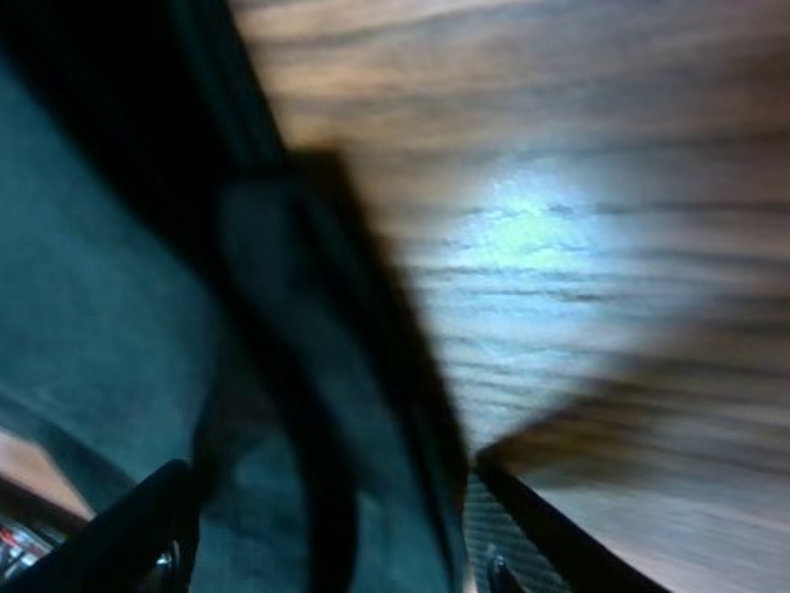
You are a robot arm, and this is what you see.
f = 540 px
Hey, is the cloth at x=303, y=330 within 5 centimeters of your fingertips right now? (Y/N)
Y
